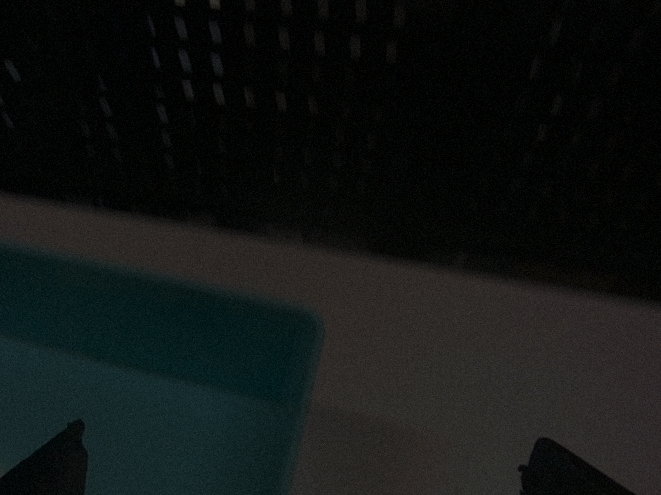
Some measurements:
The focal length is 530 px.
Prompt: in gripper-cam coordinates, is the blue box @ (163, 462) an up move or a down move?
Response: down

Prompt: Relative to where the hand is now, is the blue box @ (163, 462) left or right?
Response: left

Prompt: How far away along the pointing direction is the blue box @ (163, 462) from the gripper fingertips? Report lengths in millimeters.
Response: 154 millimeters

